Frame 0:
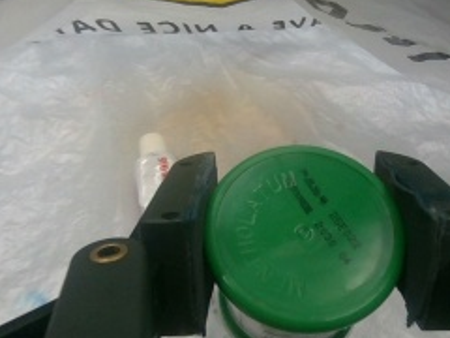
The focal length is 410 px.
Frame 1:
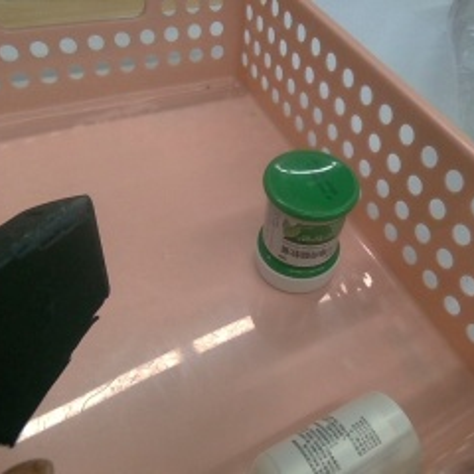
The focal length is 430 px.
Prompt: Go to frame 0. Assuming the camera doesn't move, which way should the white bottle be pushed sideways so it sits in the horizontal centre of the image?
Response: Right.

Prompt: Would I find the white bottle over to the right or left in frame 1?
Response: Right.

